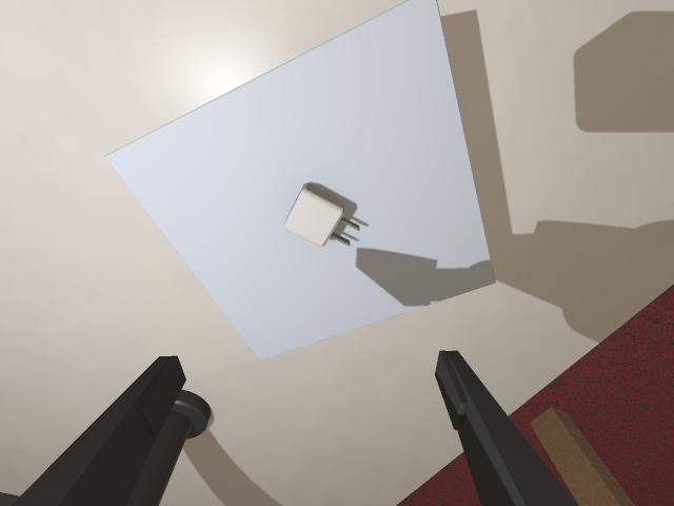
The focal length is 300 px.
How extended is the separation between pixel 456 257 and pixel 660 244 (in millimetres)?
281

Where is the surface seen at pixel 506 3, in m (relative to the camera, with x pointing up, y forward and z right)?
(0.188, 0.227, 0.128)

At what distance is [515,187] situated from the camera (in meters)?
0.293

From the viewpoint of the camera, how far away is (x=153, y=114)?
259 mm

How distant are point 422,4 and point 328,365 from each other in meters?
0.379

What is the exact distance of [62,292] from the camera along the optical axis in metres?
0.345

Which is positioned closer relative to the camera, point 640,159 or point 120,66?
point 120,66

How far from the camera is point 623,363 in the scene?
1454mm

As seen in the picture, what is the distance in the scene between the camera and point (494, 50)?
241mm

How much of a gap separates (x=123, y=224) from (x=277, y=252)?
0.648 feet

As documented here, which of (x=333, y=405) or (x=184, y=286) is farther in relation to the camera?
(x=333, y=405)

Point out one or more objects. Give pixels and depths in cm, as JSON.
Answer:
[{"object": "charger", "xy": [317, 216], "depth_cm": 18.5}, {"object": "box", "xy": [342, 142], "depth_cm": 18.3}]

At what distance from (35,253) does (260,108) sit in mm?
326

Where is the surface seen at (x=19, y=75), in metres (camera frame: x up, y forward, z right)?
(0.145, 0.245, -0.259)

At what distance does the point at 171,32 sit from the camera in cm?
23.3

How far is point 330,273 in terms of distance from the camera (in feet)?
0.745

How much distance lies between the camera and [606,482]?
1292 mm

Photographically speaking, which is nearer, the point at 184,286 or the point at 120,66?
the point at 120,66
